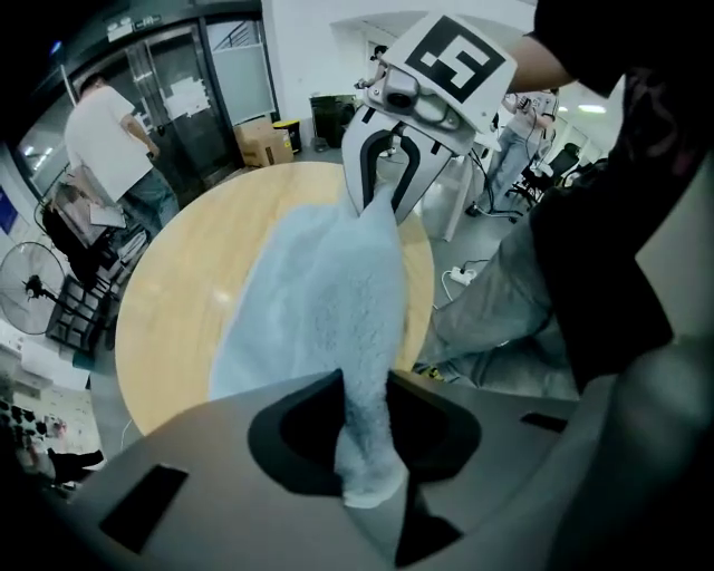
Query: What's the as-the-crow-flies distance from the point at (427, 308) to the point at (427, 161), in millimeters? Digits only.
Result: 141
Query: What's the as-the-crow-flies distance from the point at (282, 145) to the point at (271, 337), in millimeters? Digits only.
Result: 2673
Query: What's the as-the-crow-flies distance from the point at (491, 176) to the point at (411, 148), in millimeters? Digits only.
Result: 1566
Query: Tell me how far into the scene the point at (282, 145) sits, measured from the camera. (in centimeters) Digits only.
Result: 172.7
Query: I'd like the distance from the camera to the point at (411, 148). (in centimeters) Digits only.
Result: 13.4
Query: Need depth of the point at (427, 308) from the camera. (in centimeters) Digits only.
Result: 15.7
